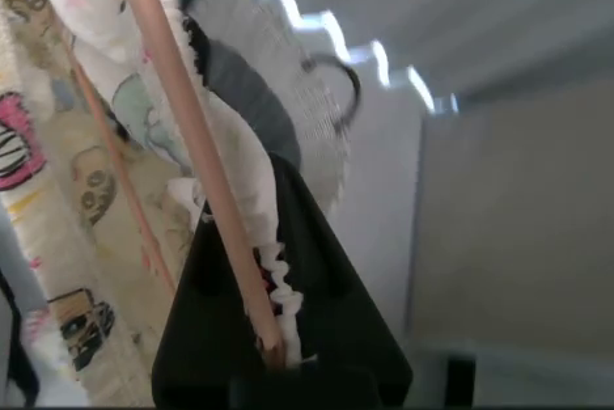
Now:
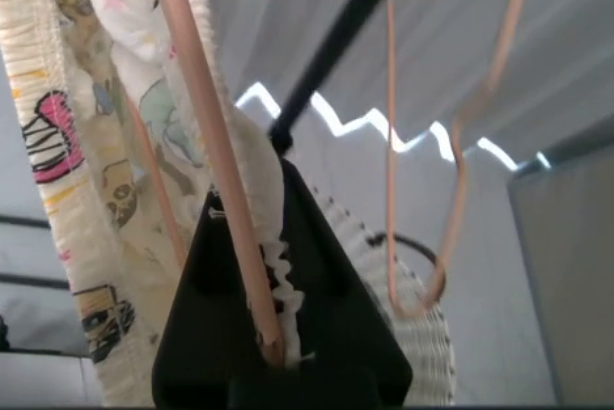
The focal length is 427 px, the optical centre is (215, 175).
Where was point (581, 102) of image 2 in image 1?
[500, 48]
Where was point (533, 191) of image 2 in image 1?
[442, 129]
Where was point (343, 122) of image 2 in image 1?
[300, 16]
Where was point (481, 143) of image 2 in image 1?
[410, 76]
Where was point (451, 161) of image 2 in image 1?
[384, 85]
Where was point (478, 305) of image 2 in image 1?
[369, 204]
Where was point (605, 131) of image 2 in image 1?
[509, 82]
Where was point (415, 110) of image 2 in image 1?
[366, 21]
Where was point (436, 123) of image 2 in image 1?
[380, 42]
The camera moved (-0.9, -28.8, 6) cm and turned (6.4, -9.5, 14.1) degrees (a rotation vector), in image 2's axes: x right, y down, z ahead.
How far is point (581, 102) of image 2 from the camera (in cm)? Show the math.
In image 1: (500, 48)
Lens distortion: too large to triangulate
Estimated depth ≈ 113.9 cm
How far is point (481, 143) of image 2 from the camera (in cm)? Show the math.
In image 1: (410, 76)
Lens distortion: small
With the camera's turn undone = (410, 76) rotated by (-6.4, 9.5, -14.1) degrees = (469, 62)
Disparity in y = 62 - 143 = -81 px
Pixels from centre = 62 - 175 = -113 px
Depth = (focal length × move down - pixels from centre × move ahead) / disparity = (427 × (-28.8) - (-113) × 6) / (-81) = (-12297.6 - (-678)) / (-81) = -11619.6 / (-81) = 143.5 cm
